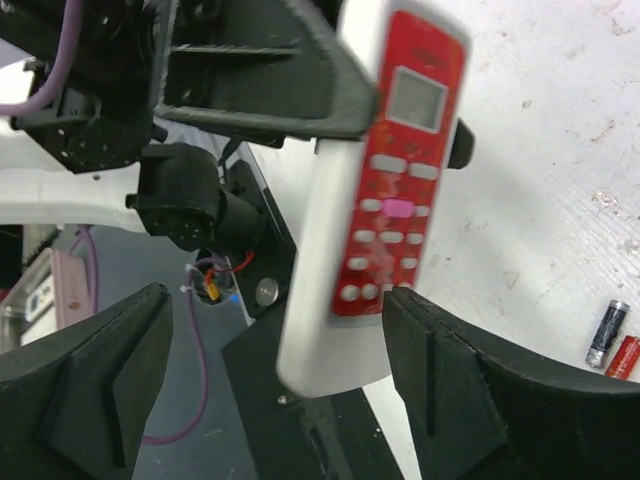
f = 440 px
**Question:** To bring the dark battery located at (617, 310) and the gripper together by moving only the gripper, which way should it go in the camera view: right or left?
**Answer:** right

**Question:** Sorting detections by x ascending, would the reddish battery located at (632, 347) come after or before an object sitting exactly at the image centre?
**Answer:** after

